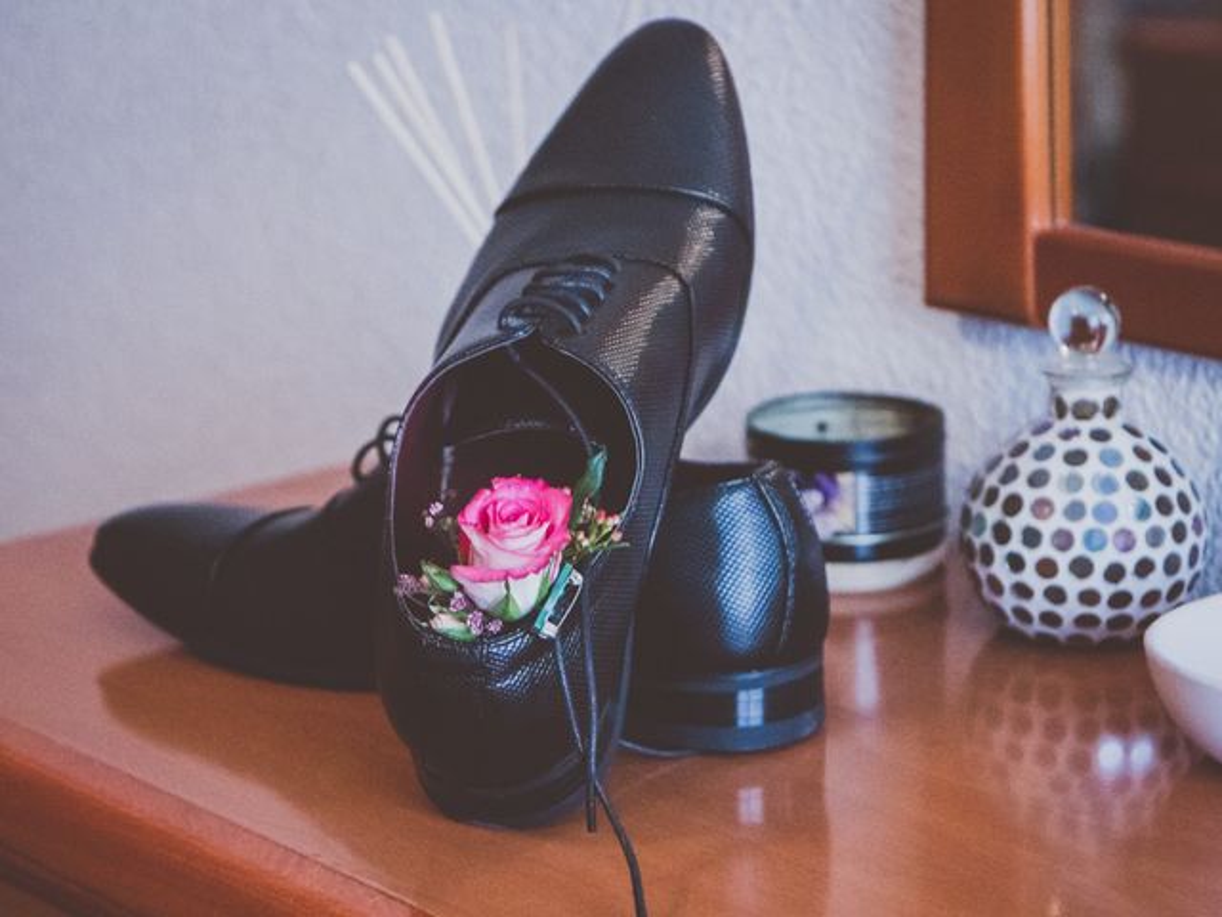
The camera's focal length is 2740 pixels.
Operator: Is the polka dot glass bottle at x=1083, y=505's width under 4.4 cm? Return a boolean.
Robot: False
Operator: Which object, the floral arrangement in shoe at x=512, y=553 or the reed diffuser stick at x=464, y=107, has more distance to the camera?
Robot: The reed diffuser stick.
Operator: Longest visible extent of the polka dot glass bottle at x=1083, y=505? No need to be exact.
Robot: 12 cm.
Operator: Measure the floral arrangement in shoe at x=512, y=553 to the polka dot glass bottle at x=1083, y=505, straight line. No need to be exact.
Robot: 22 cm.
